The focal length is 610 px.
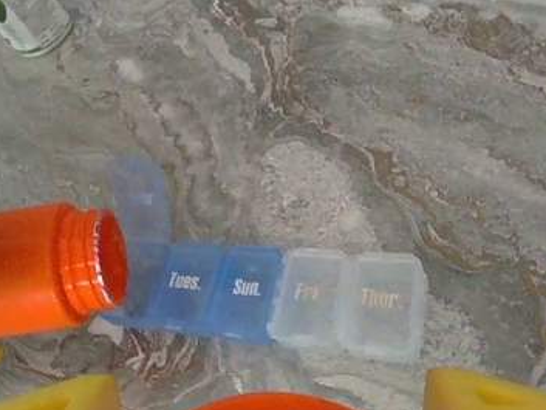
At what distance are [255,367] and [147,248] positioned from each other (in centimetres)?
7.4

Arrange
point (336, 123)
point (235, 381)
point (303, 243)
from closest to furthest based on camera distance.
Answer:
1. point (235, 381)
2. point (303, 243)
3. point (336, 123)

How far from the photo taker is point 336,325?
9.41 inches

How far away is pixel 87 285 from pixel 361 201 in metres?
0.127

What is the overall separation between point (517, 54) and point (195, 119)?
177 millimetres

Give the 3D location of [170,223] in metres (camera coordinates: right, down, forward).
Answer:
(-0.052, 0.009, 0.307)

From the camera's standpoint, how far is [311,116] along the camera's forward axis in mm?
321

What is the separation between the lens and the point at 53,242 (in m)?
0.234

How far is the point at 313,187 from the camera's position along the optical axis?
29.7 cm

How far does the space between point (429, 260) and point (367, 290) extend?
35mm

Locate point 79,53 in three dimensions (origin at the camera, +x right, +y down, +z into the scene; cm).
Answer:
(-13.9, -10.9, 42.7)

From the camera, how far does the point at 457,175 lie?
27.4 cm

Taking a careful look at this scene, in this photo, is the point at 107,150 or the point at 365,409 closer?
the point at 365,409

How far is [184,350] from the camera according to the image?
27.4cm

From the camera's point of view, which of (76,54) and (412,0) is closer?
(412,0)

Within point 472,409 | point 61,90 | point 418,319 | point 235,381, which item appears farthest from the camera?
point 61,90

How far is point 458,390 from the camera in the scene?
0.083 meters

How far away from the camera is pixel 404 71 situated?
1.037 feet

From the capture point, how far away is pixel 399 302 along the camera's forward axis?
234mm

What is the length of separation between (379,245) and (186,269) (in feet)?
0.282

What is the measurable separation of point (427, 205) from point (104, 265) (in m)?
0.141

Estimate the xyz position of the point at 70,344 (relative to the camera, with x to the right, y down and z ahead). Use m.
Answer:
(-0.099, 0.068, 0.297)
